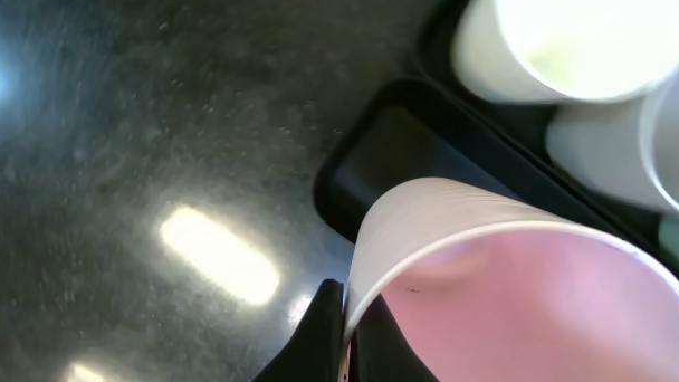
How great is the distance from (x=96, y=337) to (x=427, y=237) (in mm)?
228

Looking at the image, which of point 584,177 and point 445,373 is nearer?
point 445,373

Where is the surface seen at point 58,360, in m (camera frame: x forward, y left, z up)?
(0.213, 0.172, -0.103)

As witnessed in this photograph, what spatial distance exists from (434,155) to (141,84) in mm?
182

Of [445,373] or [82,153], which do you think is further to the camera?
[82,153]

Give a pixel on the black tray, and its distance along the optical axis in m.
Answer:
(410, 159), 0.225 m

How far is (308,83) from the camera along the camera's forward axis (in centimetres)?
21.8

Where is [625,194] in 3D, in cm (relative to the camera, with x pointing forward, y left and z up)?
(18.1, -14.0, -0.2)

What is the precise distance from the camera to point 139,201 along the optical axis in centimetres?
21.3

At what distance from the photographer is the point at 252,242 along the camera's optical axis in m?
0.220

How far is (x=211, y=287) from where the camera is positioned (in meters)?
0.219

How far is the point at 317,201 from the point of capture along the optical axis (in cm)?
22.2

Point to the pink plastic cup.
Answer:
[515,292]

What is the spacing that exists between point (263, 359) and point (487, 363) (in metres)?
0.146

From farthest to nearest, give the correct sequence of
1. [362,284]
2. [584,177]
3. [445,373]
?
[584,177] → [445,373] → [362,284]

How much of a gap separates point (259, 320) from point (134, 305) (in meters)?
0.077

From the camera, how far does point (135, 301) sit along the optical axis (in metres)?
0.216

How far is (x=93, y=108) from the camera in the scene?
0.209m

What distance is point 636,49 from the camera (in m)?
0.152
